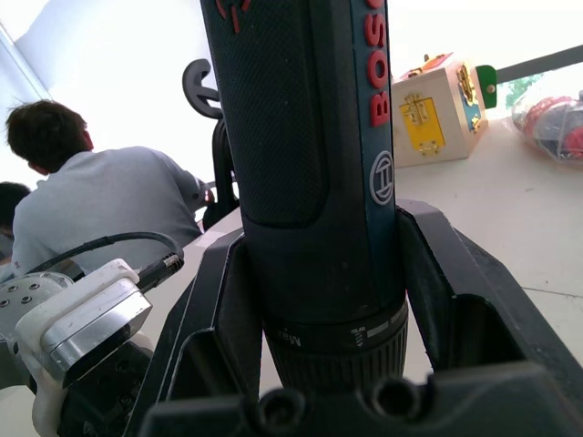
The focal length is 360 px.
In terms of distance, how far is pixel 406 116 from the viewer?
0.500 metres

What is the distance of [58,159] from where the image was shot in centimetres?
92.4

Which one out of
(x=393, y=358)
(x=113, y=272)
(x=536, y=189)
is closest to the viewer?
(x=393, y=358)

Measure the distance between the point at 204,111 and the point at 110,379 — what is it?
82.5cm

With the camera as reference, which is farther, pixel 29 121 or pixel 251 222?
pixel 29 121

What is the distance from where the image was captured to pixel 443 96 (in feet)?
1.486

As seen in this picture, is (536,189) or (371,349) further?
(536,189)

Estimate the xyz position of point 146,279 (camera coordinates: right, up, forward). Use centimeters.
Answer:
(-6.6, -2.8, 16.4)

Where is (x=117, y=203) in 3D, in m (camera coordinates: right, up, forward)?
(-0.432, 0.038, 0.898)

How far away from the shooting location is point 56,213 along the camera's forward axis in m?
0.863

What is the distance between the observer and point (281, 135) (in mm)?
64

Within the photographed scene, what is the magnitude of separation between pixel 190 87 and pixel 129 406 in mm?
855

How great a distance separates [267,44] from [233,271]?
0.043 m

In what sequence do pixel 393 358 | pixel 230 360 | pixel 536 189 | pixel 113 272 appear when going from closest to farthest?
pixel 230 360, pixel 393 358, pixel 113 272, pixel 536 189

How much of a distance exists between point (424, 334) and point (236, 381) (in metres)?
0.038

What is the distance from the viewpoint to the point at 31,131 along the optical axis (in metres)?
0.896

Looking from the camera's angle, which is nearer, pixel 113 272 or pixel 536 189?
pixel 113 272

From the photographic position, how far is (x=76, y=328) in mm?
120

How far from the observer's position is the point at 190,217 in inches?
39.58

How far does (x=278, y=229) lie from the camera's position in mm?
73

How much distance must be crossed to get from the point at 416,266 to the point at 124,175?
964mm

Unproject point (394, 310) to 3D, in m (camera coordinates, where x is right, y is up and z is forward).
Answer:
(0.024, -0.021, 0.081)

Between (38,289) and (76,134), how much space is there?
0.897m
